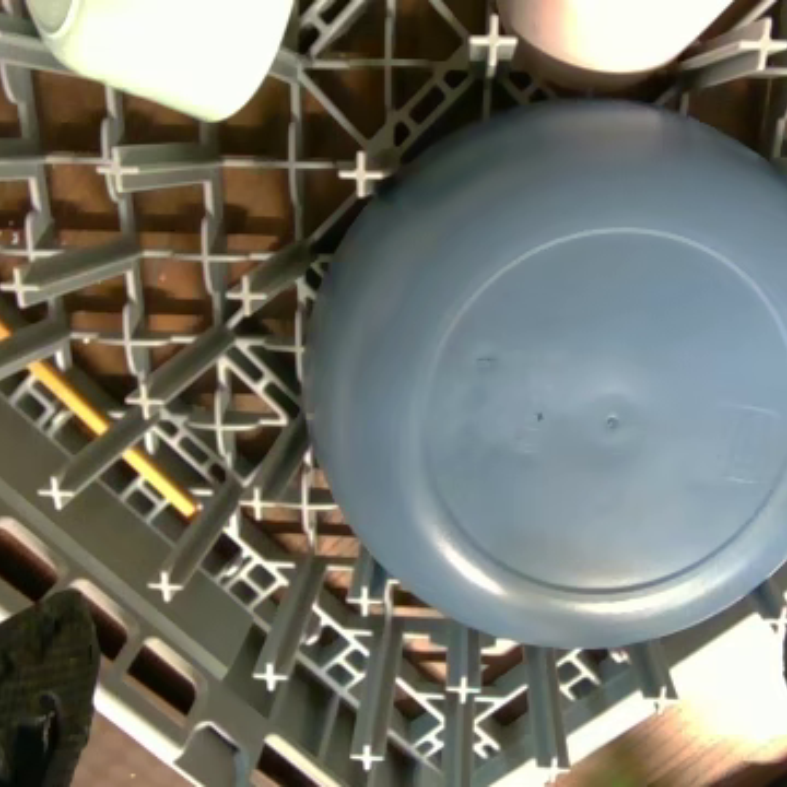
[request] How wide must the gripper open to fit around the large dark-blue bowl, in millimeters? Number only.
[reply] 179
[request] how far between the large dark-blue bowl located at column 586, row 372 and the thin wooden chopstick located at column 1, row 329
Use millimeters. Number only.
[reply] 256
[request] Need the farther of the large dark-blue bowl and the thin wooden chopstick from the camera.
[reply] thin wooden chopstick
